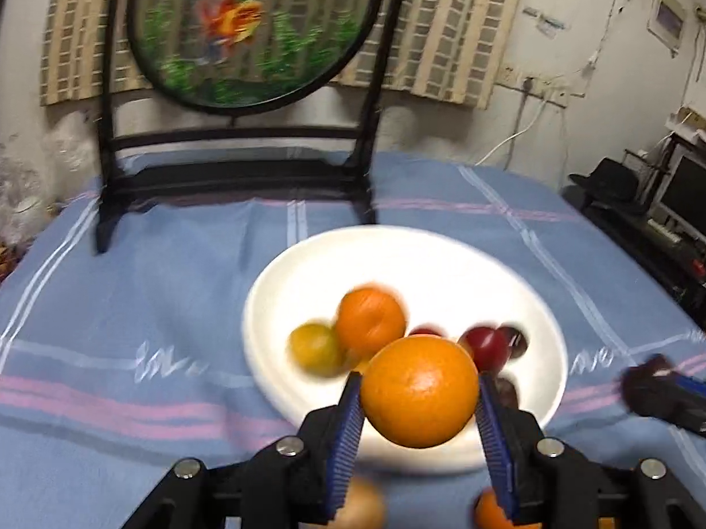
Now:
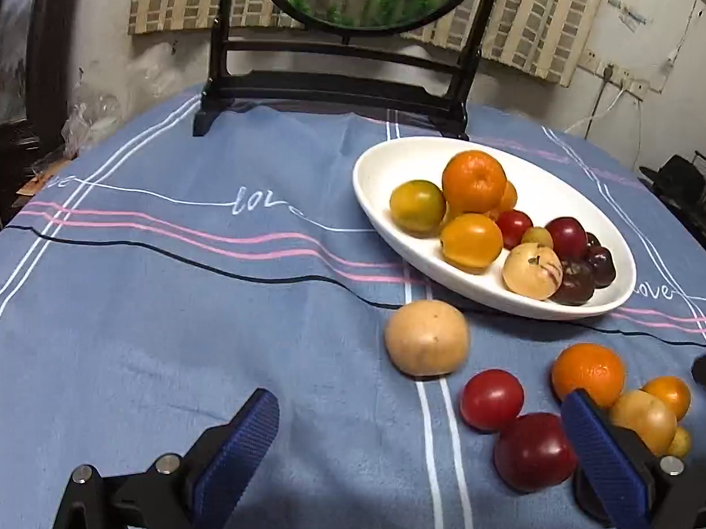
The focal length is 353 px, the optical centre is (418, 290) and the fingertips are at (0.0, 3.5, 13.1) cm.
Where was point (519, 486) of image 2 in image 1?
out of view
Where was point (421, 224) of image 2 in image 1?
[323, 370]
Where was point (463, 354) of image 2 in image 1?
[380, 526]
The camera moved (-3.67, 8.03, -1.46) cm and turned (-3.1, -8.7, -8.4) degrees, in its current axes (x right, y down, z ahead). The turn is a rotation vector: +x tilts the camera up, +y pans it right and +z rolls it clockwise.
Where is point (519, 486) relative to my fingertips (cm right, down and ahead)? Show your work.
Same point in image 1: out of view, so can't triangulate
Estimated depth ≈ 13.5 cm
Right of the camera ≈ 4.5 cm
Down from the camera ≈ 8.8 cm
From the fingertips = (right, down, depth) - fingertips = (4.5, 8.8, 13.5) - (0.0, 3.5, 13.1) = (4.5, 5.3, 0.4) cm
Between the fingers? no
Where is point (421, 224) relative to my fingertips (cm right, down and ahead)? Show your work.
Same point in image 1: (323, 370)
Lens distortion: small
Corrected for the turn = (323, 370) rotated by (3.1, 8.7, 8.4) degrees = (370, 338)
Shift in y = 338 - 224 = 114 px
Pixels from centre = 338 - 290 = 48 px
Depth = (focal length · move down - pixels from centre · move ahead) / shift = (353 · 8.03 - 48 · (-1.46)) / 114 = (2834.59 - (-70.08)) / 114 = 2904.67 / 114 = 25.5 cm
Right of the camera = (x - centre x) · depth / focal length = (421 - 418) · 25.5 / 353 = 0.2 cm
Down from the camera = (y - centre y) · depth / focal length = (224 - 290) · 25.5 / 353 = -4.8 cm
From the fingertips = (right, down, depth) - fingertips = (0.2, -4.8, 25.5) - (0.0, 3.5, 13.1) = (0.2, -8.3, 12.4) cm
Between the fingers? no
